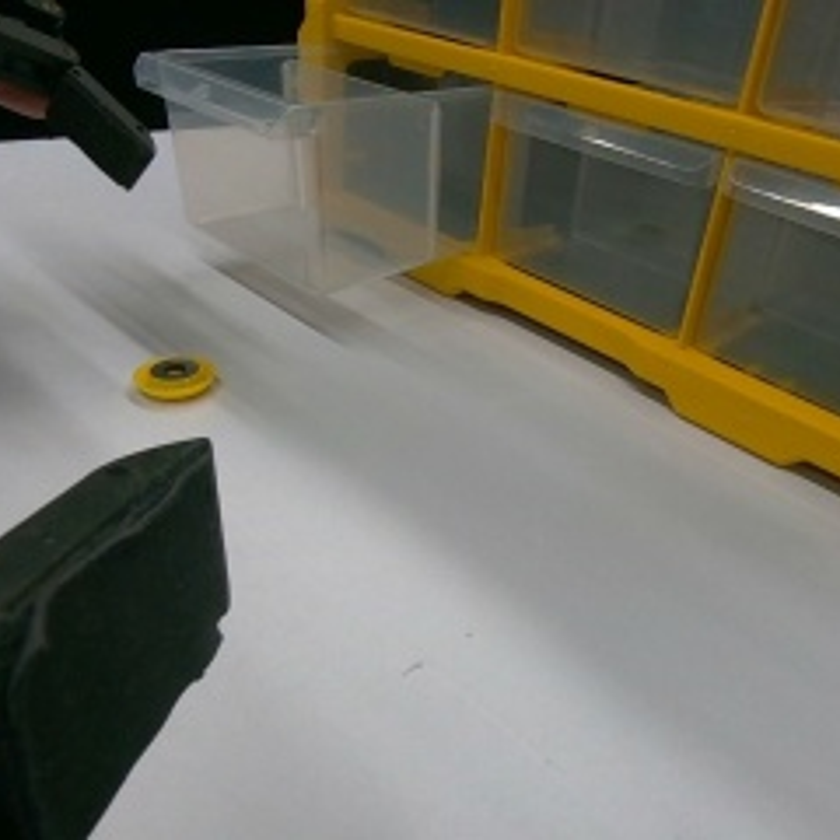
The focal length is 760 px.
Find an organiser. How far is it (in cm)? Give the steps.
Pixel: (610, 183)
Opposite edges: (569, 287), (613, 125)
Span in pixels = √((613 - 569)² + (287 - 125)²) = 168 px
True span ≈ 7.6 cm
Distance = focal length · true span / span in pixels = 760 · 7.6 / 168 = 34.4 cm
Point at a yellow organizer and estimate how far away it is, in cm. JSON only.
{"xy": [796, 148], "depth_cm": 26.4}
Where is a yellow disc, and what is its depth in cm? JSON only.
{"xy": [173, 376], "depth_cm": 29.6}
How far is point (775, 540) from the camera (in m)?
0.262
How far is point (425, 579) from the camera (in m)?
0.226
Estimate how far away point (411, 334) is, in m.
0.362
